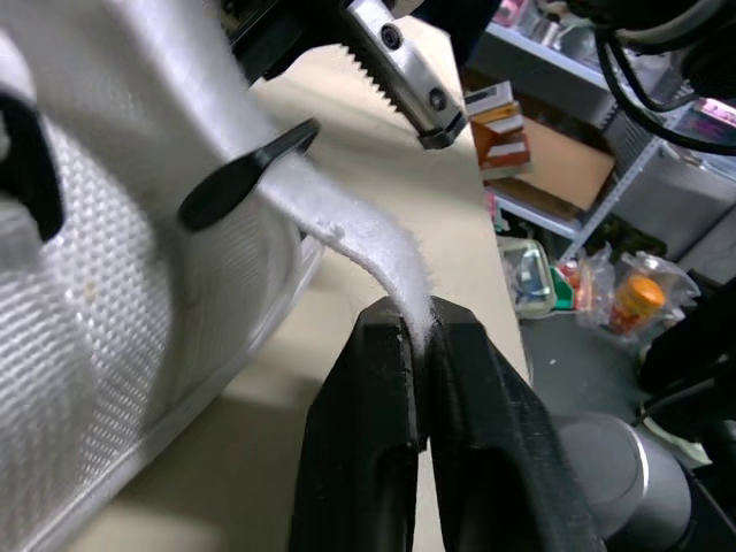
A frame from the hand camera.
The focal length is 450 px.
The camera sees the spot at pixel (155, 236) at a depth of 0.076 m.
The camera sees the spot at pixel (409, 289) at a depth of 0.074 m.
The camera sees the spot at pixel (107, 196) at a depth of 0.070 m.
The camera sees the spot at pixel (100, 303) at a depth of 0.070 m.
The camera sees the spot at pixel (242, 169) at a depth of 0.068 m.
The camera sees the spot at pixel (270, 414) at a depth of 0.102 m.
